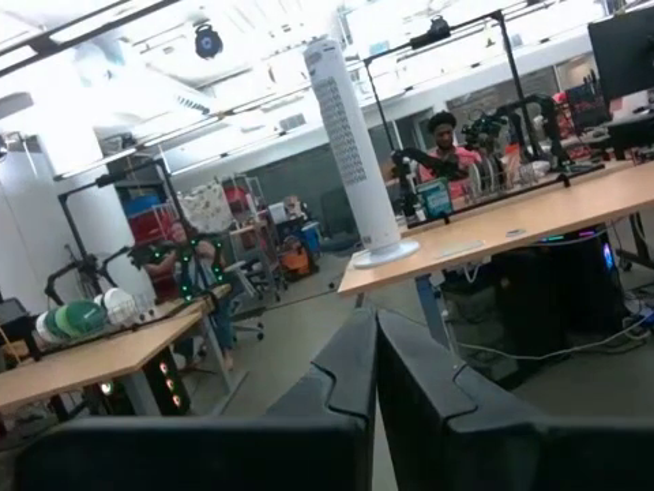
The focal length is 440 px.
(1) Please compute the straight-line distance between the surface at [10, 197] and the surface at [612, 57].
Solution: 5.35 m
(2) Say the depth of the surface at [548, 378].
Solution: 1.97 m
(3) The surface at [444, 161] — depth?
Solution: 2.40 m
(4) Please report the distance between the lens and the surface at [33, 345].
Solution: 2.70 m
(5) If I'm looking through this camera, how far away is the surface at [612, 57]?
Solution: 2.30 m
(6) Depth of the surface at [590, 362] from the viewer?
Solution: 1.98 m
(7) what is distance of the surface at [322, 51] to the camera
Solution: 1.71 m
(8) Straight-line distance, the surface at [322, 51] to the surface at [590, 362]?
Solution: 1.80 m
